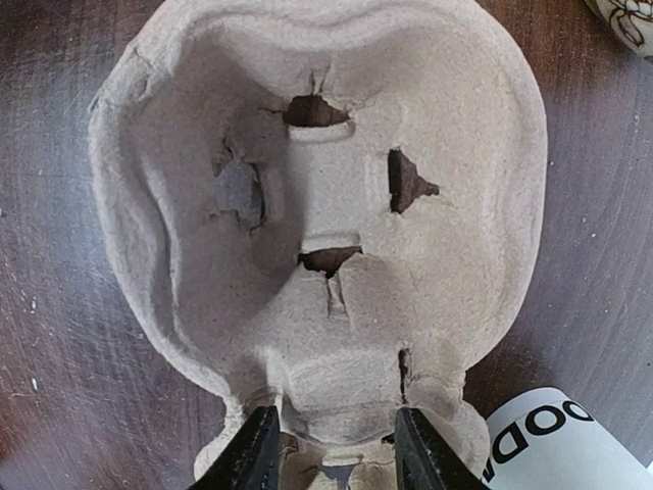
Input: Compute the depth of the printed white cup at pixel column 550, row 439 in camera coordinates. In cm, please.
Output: 11.0cm
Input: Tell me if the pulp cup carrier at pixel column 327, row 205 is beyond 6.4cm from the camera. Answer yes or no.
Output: yes
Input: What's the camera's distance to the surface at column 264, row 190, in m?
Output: 0.111m
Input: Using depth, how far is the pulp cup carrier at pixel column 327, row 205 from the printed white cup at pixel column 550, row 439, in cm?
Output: 13.4cm
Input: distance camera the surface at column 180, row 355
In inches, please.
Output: 3.2in
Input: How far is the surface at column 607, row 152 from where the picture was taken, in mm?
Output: 112mm
